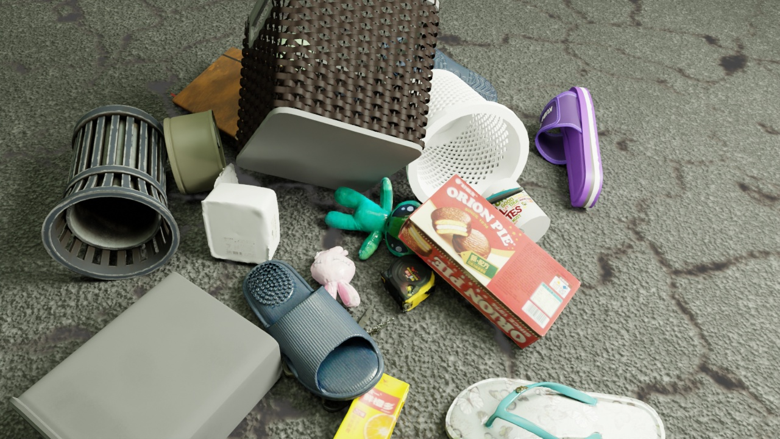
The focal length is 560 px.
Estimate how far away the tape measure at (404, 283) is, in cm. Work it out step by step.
Edge pixels: (393, 261), (424, 300)
Physical span parallel to the image plane ≈ 7.1 cm
Span in the image = √((424 - 393)² + (300 - 261)²) = 50 px
Depth = focal length × physical span / span in the image = 560 × 7.1 / 50 = 79.5 cm
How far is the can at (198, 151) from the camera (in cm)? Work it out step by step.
Edge pixels: (187, 114), (205, 191)
Physical span parallel to the image plane ≈ 12.8 cm
Span in the image = √((205 - 187)² + (191 - 114)²) = 79 px
Depth = focal length × physical span / span in the image = 560 × 12.8 / 79 = 90.7 cm
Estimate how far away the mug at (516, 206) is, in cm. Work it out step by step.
Edge pixels: (493, 183), (546, 231)
Physical span parallel to the image plane ≈ 11.4 cm
Span in the image = √((546 - 493)² + (231 - 183)²) = 72 px
Depth = focal length × physical span / span in the image = 560 × 11.4 / 72 = 88.7 cm
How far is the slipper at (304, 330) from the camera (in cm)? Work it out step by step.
Edge pixels: (252, 268), (367, 392)
Physical span parallel to the image plane ≈ 21.4 cm
Span in the image = √((367 - 252)² + (392 - 268)²) = 169 px
Depth = focal length × physical span / span in the image = 560 × 21.4 / 169 = 70.9 cm
